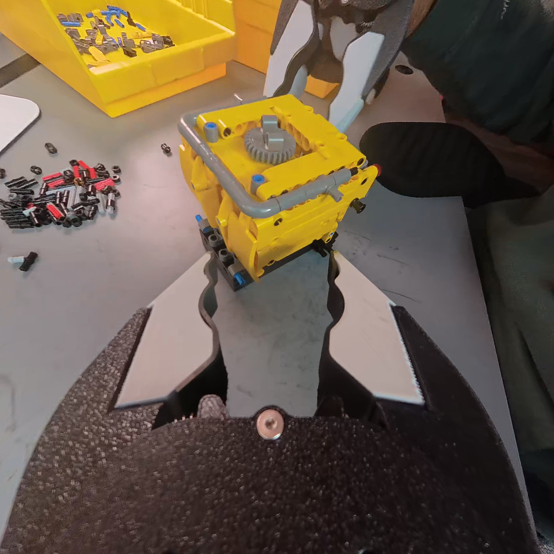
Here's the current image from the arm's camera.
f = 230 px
The distance between the lens and point 259,80 is 14.3 inches.
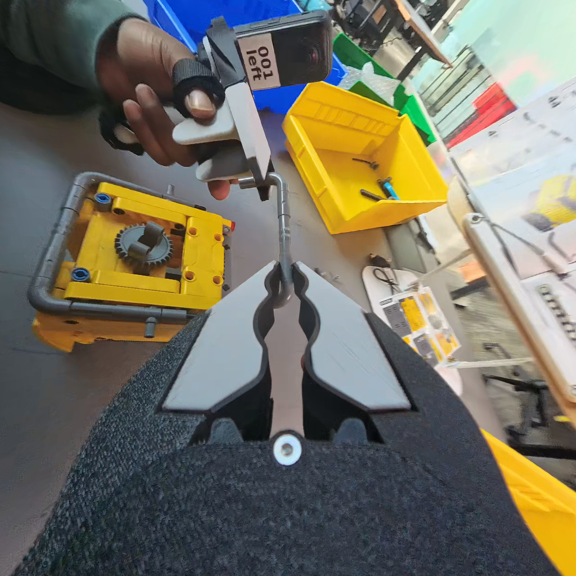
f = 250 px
The distance between the lens and point 423,376 is 2.8 inches.
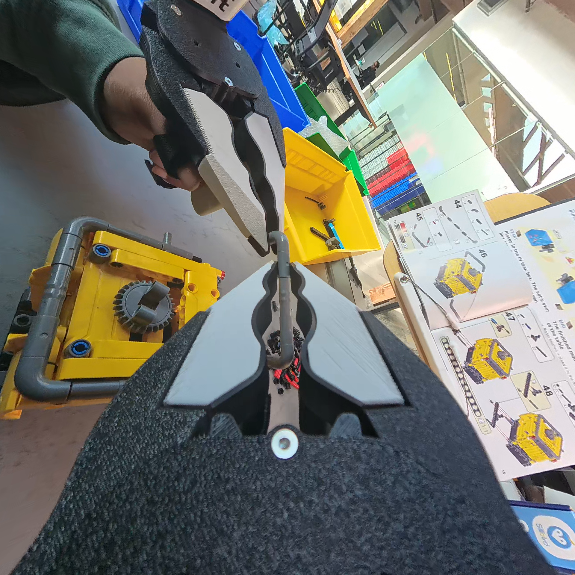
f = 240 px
The distance between the lens and point 526,6 is 139.4 inches.
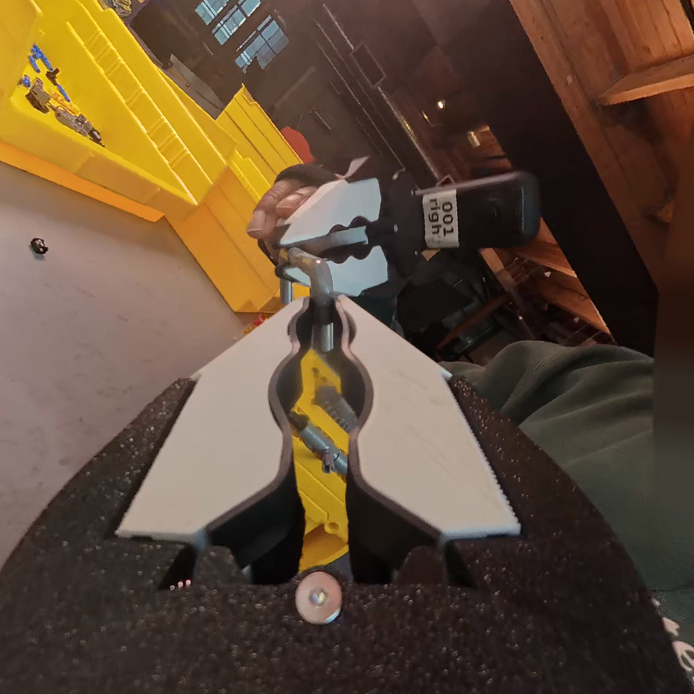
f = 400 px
The distance between the lens and point 148,260 is 14.5 inches.
